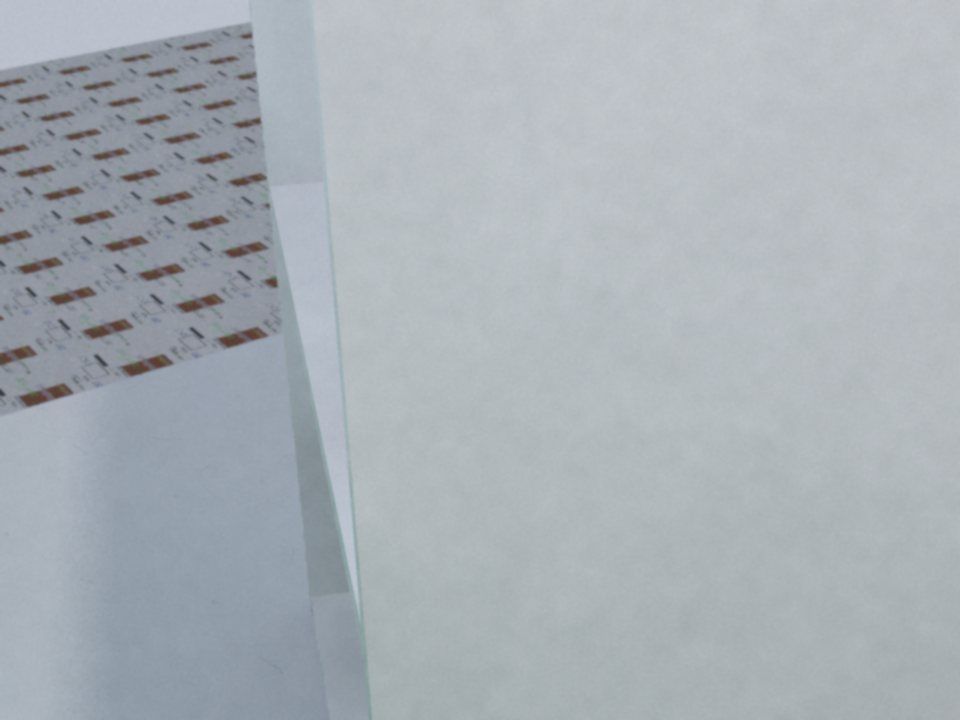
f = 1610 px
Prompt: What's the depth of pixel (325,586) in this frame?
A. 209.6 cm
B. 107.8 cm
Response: B. 107.8 cm

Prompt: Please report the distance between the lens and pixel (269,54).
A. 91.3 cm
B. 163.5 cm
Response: A. 91.3 cm

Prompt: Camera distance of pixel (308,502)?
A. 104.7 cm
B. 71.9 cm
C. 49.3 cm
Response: A. 104.7 cm

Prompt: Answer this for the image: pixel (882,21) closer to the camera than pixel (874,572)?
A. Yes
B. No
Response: A. Yes

